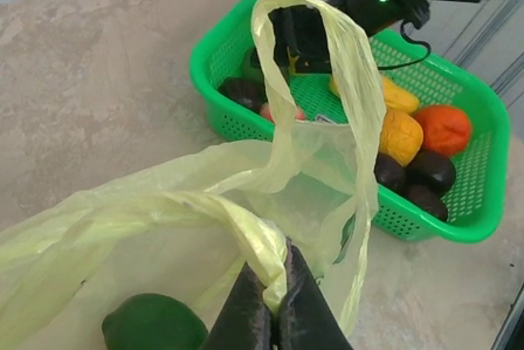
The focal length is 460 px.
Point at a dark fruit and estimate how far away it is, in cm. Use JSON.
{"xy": [431, 169], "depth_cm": 55.1}
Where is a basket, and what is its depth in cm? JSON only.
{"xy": [436, 81], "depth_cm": 63.1}
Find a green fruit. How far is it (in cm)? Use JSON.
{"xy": [152, 333], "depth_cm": 35.5}
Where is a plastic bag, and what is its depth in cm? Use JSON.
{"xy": [163, 239], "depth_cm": 45.6}
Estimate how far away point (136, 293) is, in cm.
41.6
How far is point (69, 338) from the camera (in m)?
0.38
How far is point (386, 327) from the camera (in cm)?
47.1
